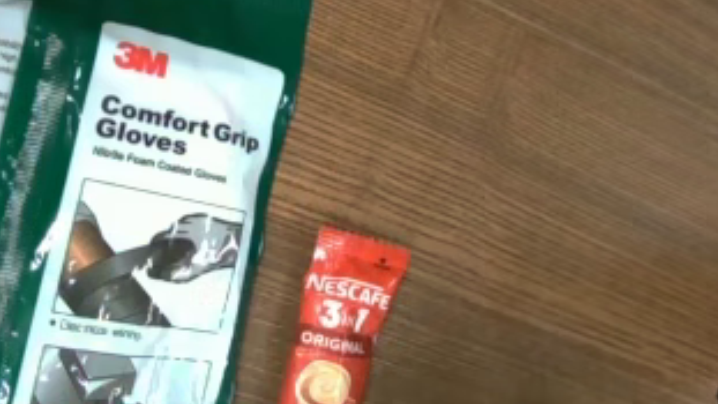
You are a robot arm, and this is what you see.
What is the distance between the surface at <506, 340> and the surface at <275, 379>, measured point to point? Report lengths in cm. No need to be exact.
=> about 9 centimeters
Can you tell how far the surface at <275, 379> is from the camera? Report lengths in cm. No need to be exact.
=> about 25 centimeters
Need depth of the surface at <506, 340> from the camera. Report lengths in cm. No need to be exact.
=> about 28 centimeters
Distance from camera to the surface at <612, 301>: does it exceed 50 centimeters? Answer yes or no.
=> no
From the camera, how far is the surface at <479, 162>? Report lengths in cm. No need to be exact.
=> about 28 centimeters
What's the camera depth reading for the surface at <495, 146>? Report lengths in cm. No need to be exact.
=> about 28 centimeters
